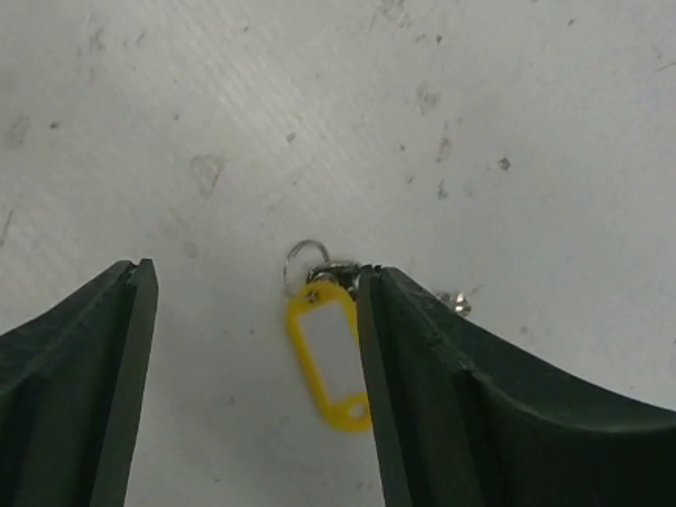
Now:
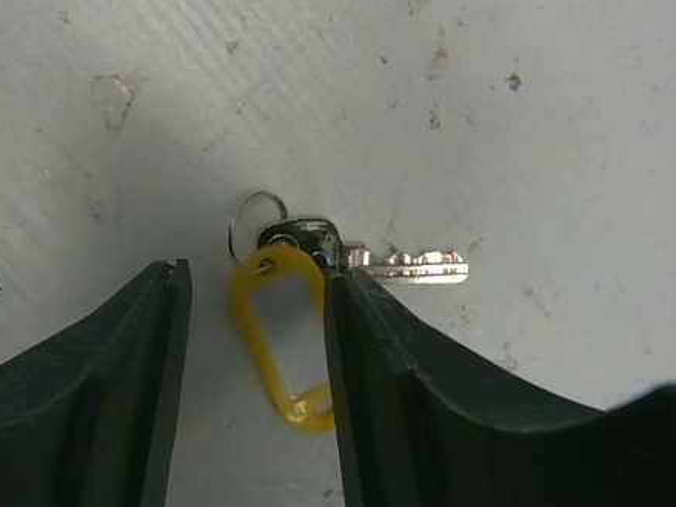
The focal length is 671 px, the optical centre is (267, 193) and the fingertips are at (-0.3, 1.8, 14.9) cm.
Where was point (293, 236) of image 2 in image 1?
[333, 274]
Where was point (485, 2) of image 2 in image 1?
[480, 105]
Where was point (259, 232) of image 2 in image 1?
[307, 271]
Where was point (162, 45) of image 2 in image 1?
[242, 136]
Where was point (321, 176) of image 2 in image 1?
[354, 231]
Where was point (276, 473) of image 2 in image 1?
[320, 466]
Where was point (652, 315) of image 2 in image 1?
[633, 355]
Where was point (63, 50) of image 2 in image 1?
[174, 139]
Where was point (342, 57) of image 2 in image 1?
[371, 145]
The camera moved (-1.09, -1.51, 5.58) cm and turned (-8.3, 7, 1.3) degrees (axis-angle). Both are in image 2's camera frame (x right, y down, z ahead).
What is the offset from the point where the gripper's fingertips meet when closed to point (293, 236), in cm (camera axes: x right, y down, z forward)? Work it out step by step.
Same point in image 1: (333, 274)
Lens distortion: small
Without the rotation = (333, 274) rotated by (8.3, -7, -1.3) degrees = (251, 176)
Shift in y = 176 − 236 = -60 px
Pixels from centre = 176 − 193 = -17 px
Depth = (focal length × move down − pixels from centre × move ahead) ÷ shift = (671 × (-1.51) − (-17) × 5.58) ÷ (-60) = (-1013.21 − (-94.86)) ÷ (-60) = -918.35 ÷ (-60) = 15.3 cm
Right of the camera = (x − centre x) × depth ÷ focal length = (293 − 267) × 15.3 ÷ 671 = 0.6 cm
Down from the camera = (y − centre y) × depth ÷ focal length = (236 − 193) × 15.3 ÷ 671 = 1.0 cm
Offset = (right, down, depth) − fingertips = (0.6, 1.0, 15.3) − (-0.3, 1.8, 14.9) = (0.9, -0.8, 0.4) cm
If I closed now, would that point be between the fingertips? maybe
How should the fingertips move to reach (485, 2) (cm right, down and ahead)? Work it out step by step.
Same point in image 1: (480, 105)
Lens distortion: small
Without the rotation = (480, 105) rotated by (8.3, -7, -1.3) degrees = (394, 4)
Shift in x = 394 − 485 = -91 px
Pixels from centre = 394 − 267 = 127 px
Depth = (focal length × move right − pixels from centre × move ahead) ÷ shift = (671 × (-1.09) − 127 × 5.58) ÷ (-91) = (-731.39 − 708.66) ÷ (-91) = -1440.05 ÷ (-91) = 15.8 cm
Right of the camera = (x − centre x) × depth ÷ focal length = (485 − 267) × 15.8 ÷ 671 = 5.1 cm
Down from the camera = (y − centre y) × depth ÷ focal length = (2 − 193) × 15.8 ÷ 671 = -4.5 cm
Offset = (right, down, depth) − fingertips = (5.1, -4.5, 15.8) − (-0.3, 1.8, 14.9) = (5.4, -6.3, 0.9) cm
If I closed now, would that point be between the fingertips? no
